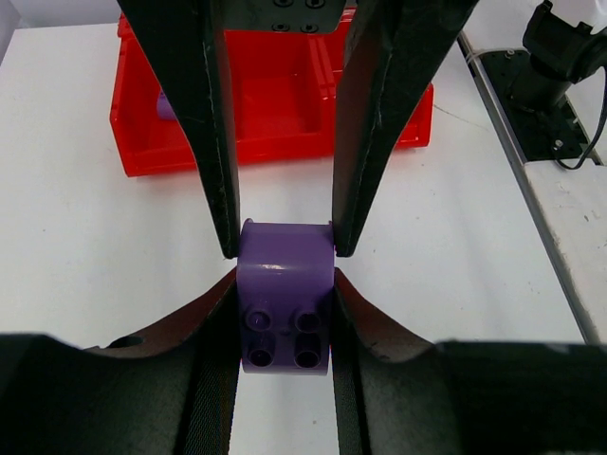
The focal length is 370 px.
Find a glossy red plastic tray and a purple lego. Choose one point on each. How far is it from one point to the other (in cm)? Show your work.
Glossy red plastic tray: pixel (285, 73), depth ≈ 53.2 cm
Purple lego: pixel (285, 270), depth ≈ 12.0 cm
Offset in the image plane ≈ 23.9 cm
Depth offset = 53.2 − 12.0 = 41.2 cm
Distance = √(offset in the image plane² + depth offset²) = √(23.9² + 41.2²) = 47.6 cm
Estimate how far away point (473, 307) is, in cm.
38.6
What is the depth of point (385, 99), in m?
0.088
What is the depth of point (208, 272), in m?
0.401
